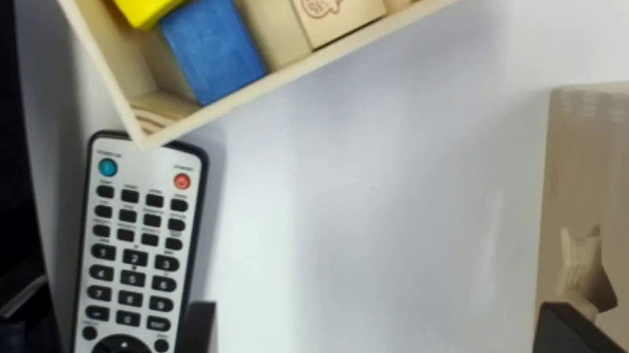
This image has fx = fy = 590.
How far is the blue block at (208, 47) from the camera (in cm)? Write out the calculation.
Physical size ≈ 3.1 cm
Edge pixels: (177, 64), (247, 28)
Apparent size = √((247 - 177)² + (64 - 28)²) = 79 px
Depth = focal length · physical size / apparent size = 590 · 3.1 / 79 = 23.2 cm
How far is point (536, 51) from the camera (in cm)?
24.3
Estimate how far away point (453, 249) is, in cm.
27.4
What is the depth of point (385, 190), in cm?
26.6
